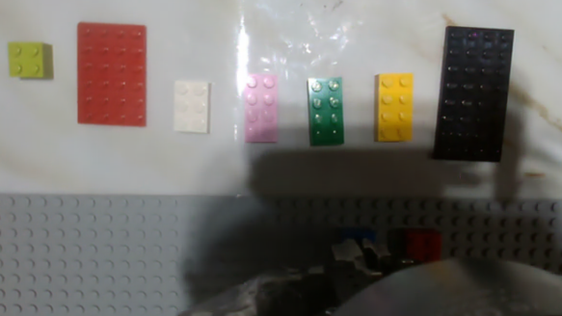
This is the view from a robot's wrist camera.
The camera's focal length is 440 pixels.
Along the viewing direction, how far away is the spot at (196, 63)?
Answer:
Estimated at 211 millimetres.
How far would I have to move to get from the spot at (325, 234) to the spot at (32, 194) in a straight line?
Answer:
approx 146 millimetres
What's the depth to the spot at (318, 186)?
Answer:
218 millimetres.
What's the z-distance of the spot at (52, 62) from the camera?
Answer:
The camera is 209 millimetres from the spot at (52, 62).
